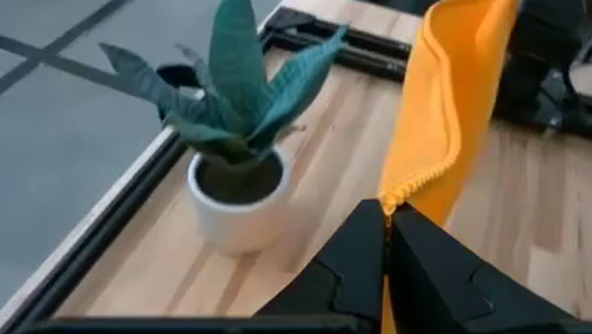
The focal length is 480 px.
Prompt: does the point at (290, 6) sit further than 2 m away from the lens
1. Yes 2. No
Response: 2.

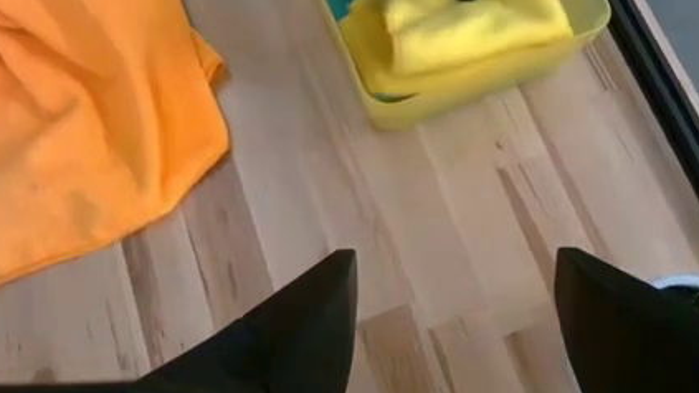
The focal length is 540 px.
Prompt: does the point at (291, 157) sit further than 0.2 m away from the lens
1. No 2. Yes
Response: 2.

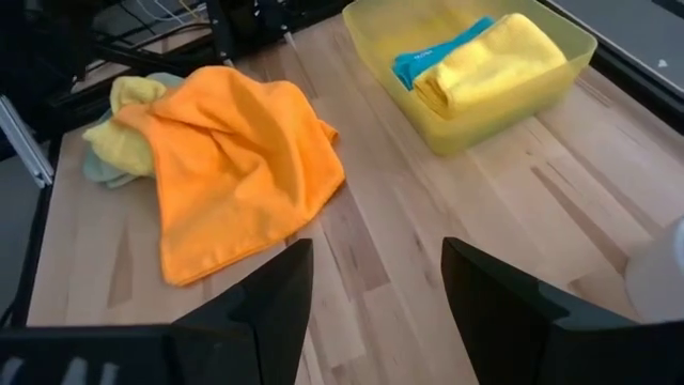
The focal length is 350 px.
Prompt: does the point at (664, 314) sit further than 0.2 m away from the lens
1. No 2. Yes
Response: 2.

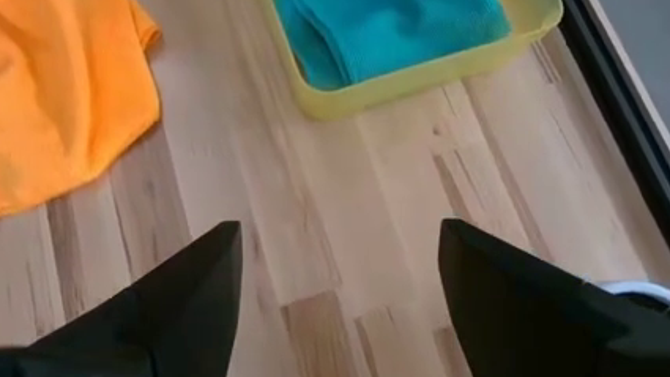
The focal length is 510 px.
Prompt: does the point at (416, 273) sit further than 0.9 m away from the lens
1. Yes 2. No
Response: 2.

